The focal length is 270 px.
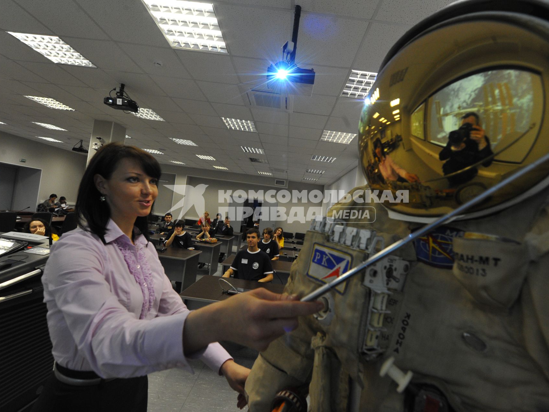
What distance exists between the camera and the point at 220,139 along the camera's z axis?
254 inches

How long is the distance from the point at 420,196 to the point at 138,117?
637cm

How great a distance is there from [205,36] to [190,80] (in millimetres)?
987

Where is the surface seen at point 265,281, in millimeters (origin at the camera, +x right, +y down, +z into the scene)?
(-107, 912, 3302)

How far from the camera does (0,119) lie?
25.6 ft

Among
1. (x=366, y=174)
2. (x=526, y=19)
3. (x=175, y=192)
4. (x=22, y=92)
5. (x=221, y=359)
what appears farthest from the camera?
(x=175, y=192)

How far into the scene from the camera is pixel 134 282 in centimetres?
88

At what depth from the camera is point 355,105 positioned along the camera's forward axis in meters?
3.54

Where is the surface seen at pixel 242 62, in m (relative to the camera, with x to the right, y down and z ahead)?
(-0.33, -1.53, 2.92)

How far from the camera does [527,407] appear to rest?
34cm

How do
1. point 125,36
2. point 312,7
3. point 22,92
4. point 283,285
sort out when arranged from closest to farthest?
point 312,7
point 125,36
point 283,285
point 22,92

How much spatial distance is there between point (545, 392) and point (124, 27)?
11.4ft

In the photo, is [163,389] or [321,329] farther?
[163,389]

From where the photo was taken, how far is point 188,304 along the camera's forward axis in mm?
2854

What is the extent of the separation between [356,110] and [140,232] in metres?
3.37

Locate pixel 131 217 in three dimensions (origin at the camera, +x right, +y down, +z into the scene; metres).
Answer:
(-0.50, 0.04, 0.97)

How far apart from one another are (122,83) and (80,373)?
13.7 feet

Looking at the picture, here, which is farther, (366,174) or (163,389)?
(163,389)

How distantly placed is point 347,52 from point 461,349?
8.74 ft

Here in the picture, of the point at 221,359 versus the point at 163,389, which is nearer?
the point at 221,359

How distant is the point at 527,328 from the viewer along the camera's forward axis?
349 millimetres

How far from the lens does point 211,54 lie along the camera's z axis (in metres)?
2.85

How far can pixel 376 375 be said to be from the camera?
1.56 feet
